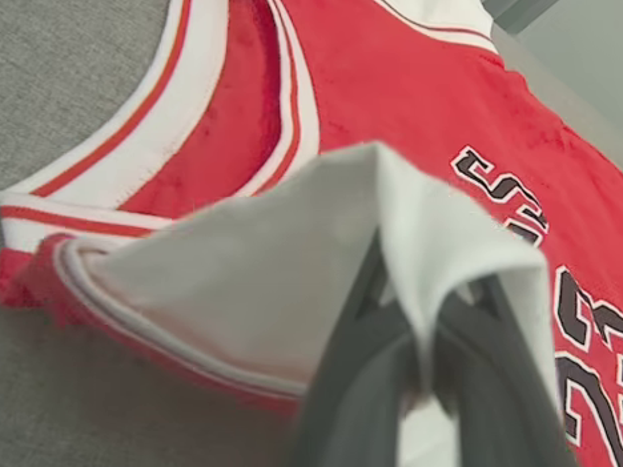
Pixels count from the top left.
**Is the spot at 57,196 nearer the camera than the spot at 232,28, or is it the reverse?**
the spot at 57,196

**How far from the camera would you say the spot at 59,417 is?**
6.8 in

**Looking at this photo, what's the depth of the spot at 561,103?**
16.9 in

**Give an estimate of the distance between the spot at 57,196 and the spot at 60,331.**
1.5 in

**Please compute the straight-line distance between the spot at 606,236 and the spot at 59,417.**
11.9 in

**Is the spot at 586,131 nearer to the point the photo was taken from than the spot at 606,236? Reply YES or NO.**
NO

